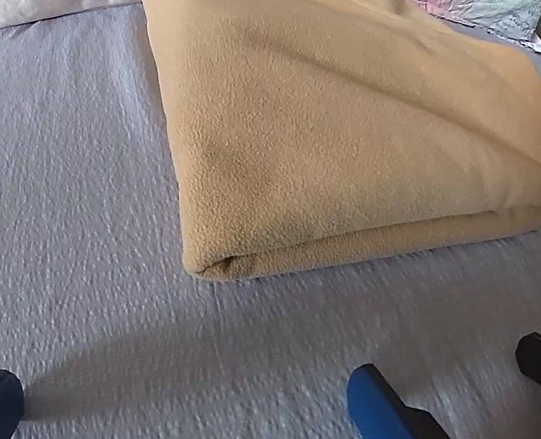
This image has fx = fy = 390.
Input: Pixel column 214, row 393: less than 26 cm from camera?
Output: yes
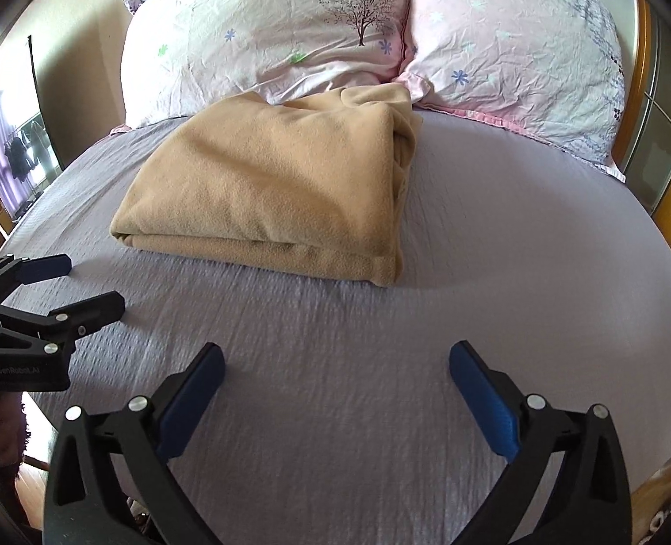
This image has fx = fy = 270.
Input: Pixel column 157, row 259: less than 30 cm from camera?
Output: yes
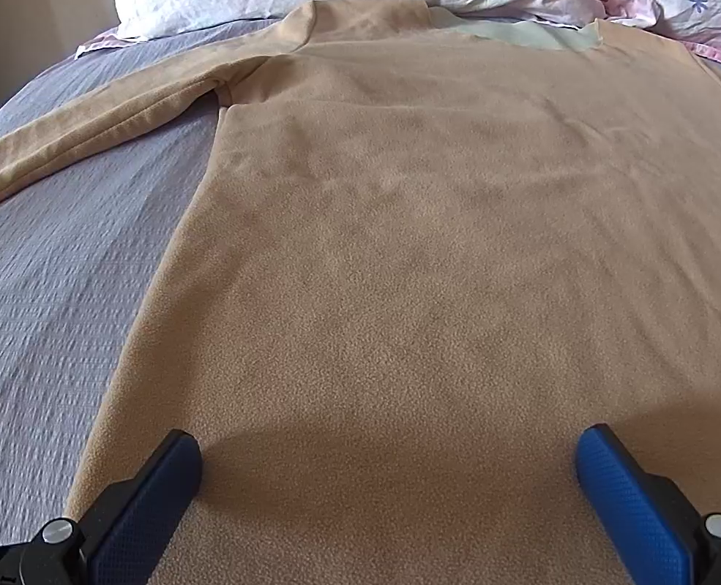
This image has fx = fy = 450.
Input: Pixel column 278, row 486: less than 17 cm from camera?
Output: yes
